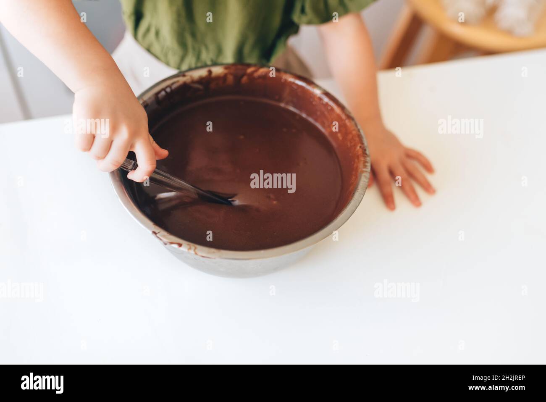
Please report the distance between the lens and the stainless steel bowl at (254, 256). (Unit: metres) Round it. Leave out the unit.
0.66
Please report the distance between the lens and the surface at (187, 303). (Unit: metres) Round it. Leave out the unit.
0.76
Please report the distance between the lens and the surface at (513, 123). (Unit: metres) Round it. Leave out the unit.
0.93
